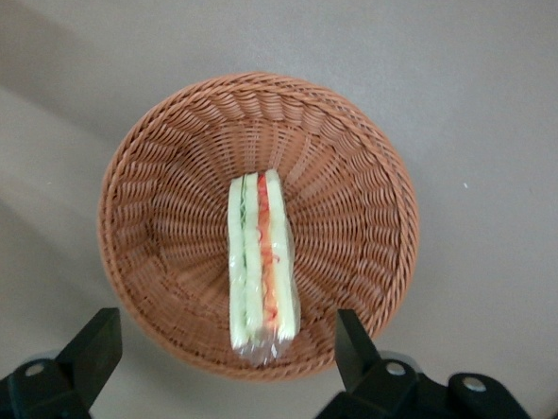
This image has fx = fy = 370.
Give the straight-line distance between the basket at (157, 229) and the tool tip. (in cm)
My estimate: 24.2 cm.
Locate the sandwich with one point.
(262, 264)
